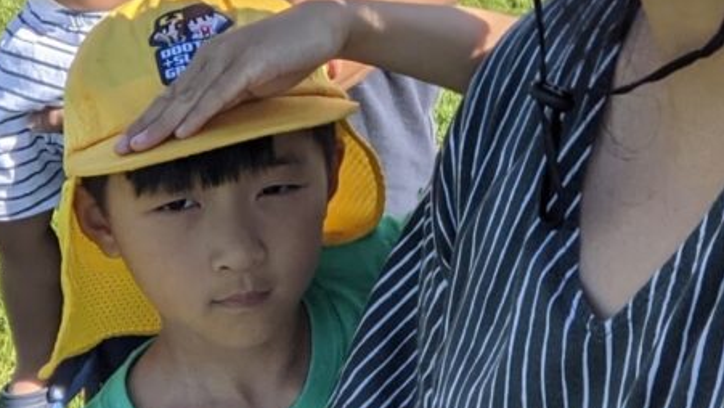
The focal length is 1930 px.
### The yellow baseball cap at column 116, row 105 — depth?
About 1.29m

### If I'm looking through this camera, how far away is pixel column 4, row 138?
About 1.74m

### From where this photo was taken, how far away is pixel column 631, row 395?
About 0.95m

### Who's closer to the camera, pixel column 252, row 400 or pixel column 546, row 328?
Pixel column 546, row 328

